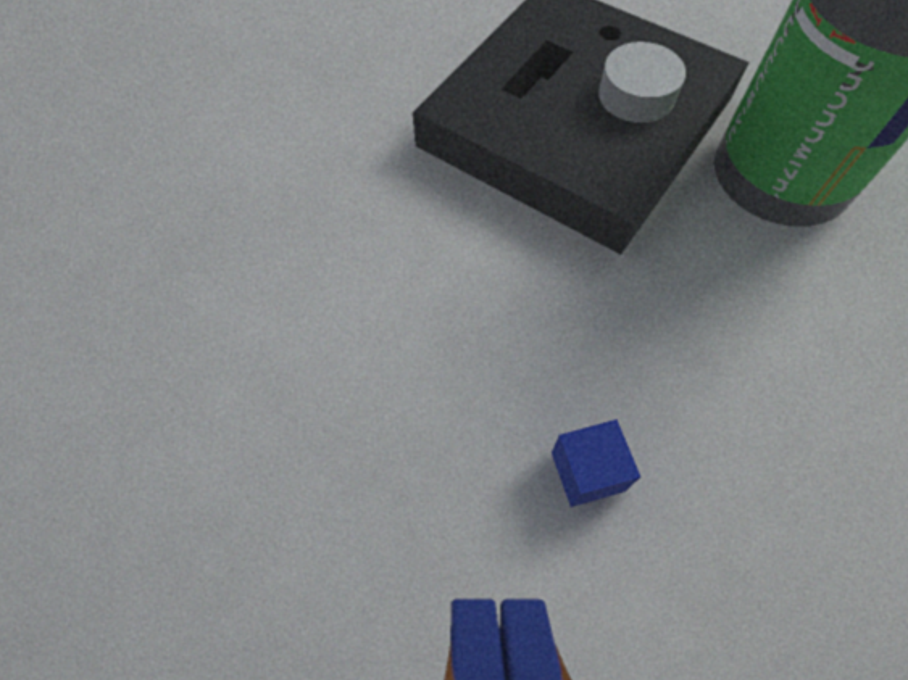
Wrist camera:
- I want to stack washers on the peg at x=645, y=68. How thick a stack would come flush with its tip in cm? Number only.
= 1.4
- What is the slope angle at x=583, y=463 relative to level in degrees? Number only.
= 0
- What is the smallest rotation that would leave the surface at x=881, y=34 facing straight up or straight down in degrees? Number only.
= 90
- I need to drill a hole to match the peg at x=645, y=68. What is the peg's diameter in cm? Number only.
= 3.6
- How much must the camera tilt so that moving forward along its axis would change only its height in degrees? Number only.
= 27
